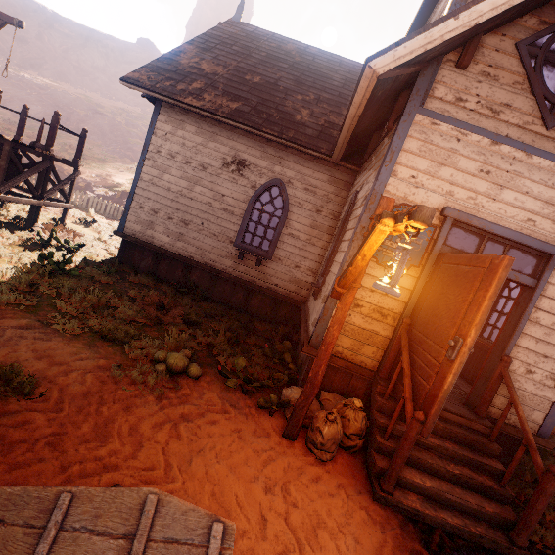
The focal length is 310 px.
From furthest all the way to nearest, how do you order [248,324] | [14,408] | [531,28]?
1. [248,324]
2. [531,28]
3. [14,408]

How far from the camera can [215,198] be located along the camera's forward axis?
357 inches

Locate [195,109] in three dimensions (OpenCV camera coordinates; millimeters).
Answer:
(-2204, -4477, 8380)

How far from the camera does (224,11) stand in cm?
7736

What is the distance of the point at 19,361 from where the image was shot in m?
3.67

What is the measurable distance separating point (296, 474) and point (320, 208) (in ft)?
22.5

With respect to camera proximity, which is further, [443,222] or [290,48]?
[290,48]

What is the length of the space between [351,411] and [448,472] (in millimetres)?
1370

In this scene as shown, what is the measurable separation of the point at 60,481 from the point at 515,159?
6.71m

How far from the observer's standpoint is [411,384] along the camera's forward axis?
13.6 feet

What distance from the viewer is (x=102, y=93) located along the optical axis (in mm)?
54400

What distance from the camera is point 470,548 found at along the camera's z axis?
3.52 meters

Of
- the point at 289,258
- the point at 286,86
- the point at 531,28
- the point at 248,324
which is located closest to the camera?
the point at 531,28

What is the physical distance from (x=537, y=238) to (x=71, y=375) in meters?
6.79

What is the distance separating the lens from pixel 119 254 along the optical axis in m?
9.55

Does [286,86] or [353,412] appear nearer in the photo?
[353,412]

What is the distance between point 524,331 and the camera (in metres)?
4.98

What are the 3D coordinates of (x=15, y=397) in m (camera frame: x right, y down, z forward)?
(-2.60, 1.19, 3.02)

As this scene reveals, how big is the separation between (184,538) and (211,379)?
3.16 metres

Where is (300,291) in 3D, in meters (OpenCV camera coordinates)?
(0.67, 0.41, 9.18)

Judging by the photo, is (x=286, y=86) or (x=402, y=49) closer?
(x=402, y=49)

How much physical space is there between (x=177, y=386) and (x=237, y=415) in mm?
939

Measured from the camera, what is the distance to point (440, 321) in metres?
4.11
